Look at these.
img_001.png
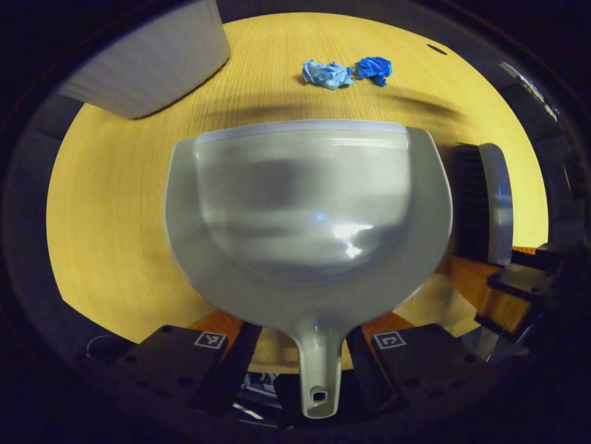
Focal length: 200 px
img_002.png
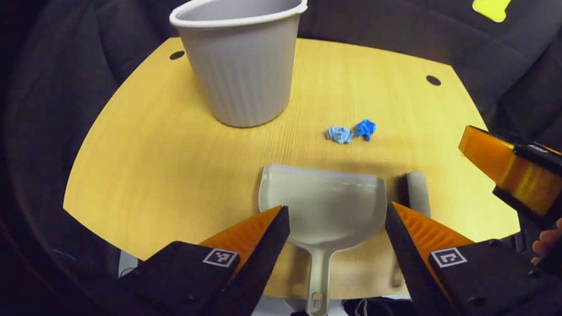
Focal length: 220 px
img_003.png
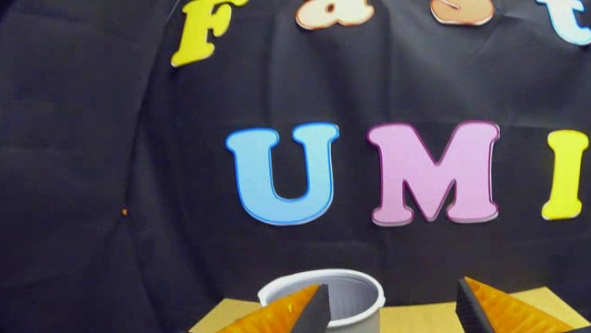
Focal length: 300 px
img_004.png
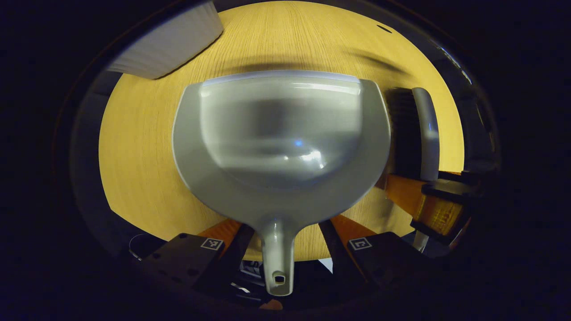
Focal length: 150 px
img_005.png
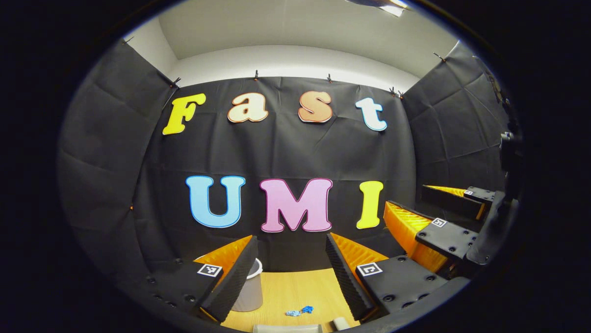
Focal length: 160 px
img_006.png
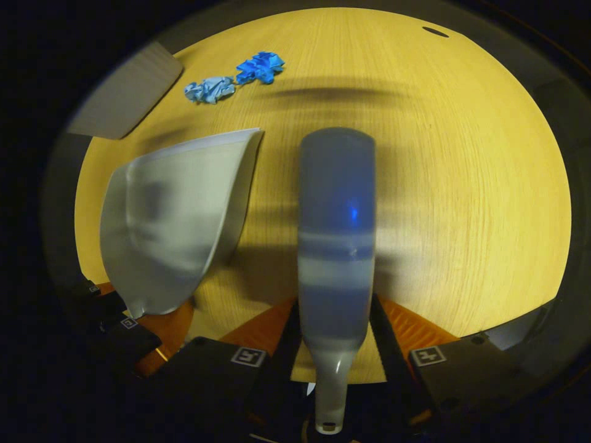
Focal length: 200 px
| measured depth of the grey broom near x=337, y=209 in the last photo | 80 millimetres |
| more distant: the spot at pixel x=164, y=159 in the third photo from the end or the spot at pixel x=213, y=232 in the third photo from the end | the spot at pixel x=164, y=159 in the third photo from the end |
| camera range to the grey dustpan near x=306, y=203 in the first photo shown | 154 millimetres |
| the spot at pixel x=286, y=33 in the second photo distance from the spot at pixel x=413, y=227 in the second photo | 208 millimetres |
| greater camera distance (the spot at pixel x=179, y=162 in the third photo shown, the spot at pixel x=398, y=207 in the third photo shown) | the spot at pixel x=179, y=162 in the third photo shown |
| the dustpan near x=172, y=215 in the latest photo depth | 158 millimetres |
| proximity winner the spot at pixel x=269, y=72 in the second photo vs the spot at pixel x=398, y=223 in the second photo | the spot at pixel x=398, y=223 in the second photo |
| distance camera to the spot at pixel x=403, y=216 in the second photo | 115 millimetres |
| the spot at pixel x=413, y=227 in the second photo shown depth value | 101 millimetres |
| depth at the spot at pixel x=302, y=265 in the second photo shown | 204 millimetres |
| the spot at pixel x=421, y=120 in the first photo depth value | 191 millimetres |
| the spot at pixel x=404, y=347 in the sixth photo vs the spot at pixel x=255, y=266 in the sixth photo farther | the spot at pixel x=255, y=266 in the sixth photo |
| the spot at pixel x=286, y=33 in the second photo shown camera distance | 174 millimetres |
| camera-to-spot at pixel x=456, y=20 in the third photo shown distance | 393 millimetres |
